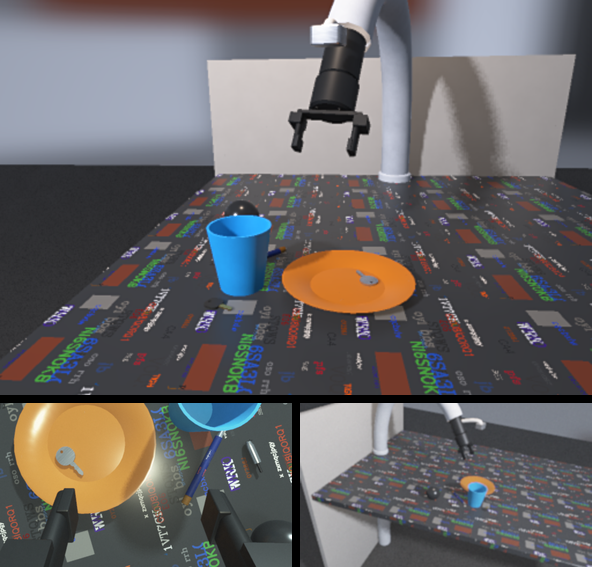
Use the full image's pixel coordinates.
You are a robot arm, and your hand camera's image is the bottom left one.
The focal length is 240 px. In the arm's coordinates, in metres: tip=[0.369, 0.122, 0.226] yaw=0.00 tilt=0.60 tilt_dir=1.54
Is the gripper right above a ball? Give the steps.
Ball: pixel (288, 535)
Going straight down, the gripper lands at: (127, 485)
Offset right in the image ≈ 0.174 m
Offset up in the image ≈ -0.052 m
Image right, in the arm's axes = (cos(yaw), sin(yaw)) = (cos(0.00), sin(0.00)) = (1.000, 0.000)
Image up, in the arm's axes = (-sin(yaw), cos(yaw)) = (0.000, 1.000)
Move = offset right × image right + offset up × image up = 0.174 × (1.000, 0.000) + (-0.052) × (0.000, 1.000) = (0.174, -0.052) m
New position = tip + move = (0.369, 0.122) + (0.174, -0.052) = (0.543, 0.070) m
Length of the move = √(0.174² + (-0.052)²) = 0.182 m
Lined up (within 0.02 m)? 0.182 ≥ 0.02, so no
